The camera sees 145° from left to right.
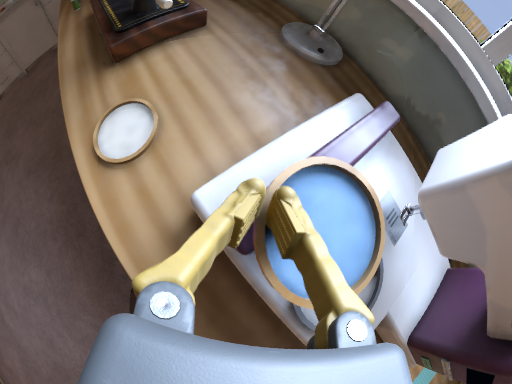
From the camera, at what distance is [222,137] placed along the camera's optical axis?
30.2 cm

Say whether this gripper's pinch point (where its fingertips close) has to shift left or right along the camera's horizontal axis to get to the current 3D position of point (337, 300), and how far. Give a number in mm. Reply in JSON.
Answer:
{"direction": "right", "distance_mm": 26}

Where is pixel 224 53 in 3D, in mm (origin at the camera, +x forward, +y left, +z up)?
(345, 64, 283)

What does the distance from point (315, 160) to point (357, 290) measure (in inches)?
4.41

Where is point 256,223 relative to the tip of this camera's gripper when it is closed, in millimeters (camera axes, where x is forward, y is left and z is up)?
(-4, 6, -15)

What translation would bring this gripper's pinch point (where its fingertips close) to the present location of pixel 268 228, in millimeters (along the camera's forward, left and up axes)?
(4, -2, -20)

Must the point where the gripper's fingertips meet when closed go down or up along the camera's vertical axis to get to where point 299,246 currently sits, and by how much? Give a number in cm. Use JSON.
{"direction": "down", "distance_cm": 2.3}

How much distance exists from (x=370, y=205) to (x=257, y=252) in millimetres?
113

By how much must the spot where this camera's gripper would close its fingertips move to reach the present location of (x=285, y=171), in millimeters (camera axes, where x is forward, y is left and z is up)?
(8, -14, 20)

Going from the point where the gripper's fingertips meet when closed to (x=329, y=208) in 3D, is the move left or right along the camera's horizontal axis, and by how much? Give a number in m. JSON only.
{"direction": "right", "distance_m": 0.052}

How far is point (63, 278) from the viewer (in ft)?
2.471

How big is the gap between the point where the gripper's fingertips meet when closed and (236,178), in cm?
9.1

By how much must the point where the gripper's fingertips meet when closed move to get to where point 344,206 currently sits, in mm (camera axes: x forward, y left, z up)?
(22, -67, -7)

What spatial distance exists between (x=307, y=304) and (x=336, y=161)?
11.3cm

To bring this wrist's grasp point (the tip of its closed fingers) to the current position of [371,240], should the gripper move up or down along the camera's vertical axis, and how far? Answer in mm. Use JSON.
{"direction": "down", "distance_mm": 38}

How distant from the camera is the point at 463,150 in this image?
127 millimetres

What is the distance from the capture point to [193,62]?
0.326m

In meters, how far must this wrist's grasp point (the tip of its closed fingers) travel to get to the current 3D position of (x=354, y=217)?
0.082

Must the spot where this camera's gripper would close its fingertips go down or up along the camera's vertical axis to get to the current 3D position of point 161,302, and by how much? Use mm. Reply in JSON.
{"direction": "down", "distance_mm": 27}

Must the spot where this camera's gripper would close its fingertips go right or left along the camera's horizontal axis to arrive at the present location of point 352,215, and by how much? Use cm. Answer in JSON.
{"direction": "right", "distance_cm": 7.5}
